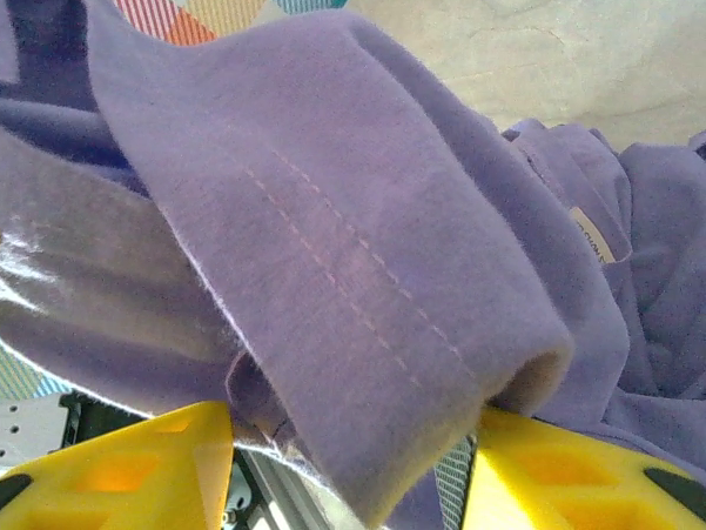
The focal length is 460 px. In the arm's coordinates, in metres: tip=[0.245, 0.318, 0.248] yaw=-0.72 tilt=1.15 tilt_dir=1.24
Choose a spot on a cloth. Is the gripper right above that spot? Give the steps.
Cloth: at (342, 260)
Going straight down, the gripper lands at: (614, 485)
Gap right in the image ≈ 0.025 m (as if seen from straight overhead; perspective puts the point's pixel left of the landing spot)
Gap up in the image ≈ 0.017 m
Image right, in the arm's axes = (cos(yaw), sin(yaw)) = (cos(-0.72), sin(-0.72)) = (0.752, -0.659)
Image up, in the arm's axes = (-sin(yaw), cos(yaw)) = (0.659, 0.752)
Move = gap right × image right + gap up × image up = 0.025 × (0.752, -0.659) + 0.017 × (0.659, 0.752) = (0.030, -0.004) m
Target = tip + move = (0.245, 0.318) + (0.030, -0.004) = (0.275, 0.314) m
Length of the move = √(0.030² + (-0.004)²) = 0.030 m
Lined up (within 0.02 m)? 0.030 ≥ 0.02, so no
